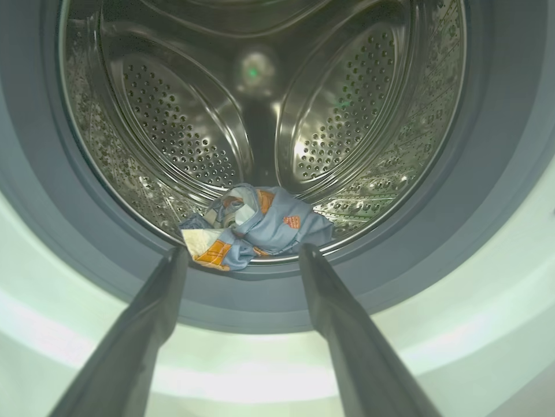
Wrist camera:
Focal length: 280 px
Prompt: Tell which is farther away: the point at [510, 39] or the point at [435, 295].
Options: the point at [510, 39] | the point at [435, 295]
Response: the point at [435, 295]

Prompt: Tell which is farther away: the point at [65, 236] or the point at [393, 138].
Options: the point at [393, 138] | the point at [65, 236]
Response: the point at [393, 138]

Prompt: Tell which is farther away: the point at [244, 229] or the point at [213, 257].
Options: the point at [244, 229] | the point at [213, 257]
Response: the point at [244, 229]

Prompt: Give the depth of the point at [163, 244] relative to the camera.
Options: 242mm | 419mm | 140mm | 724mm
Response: 242mm

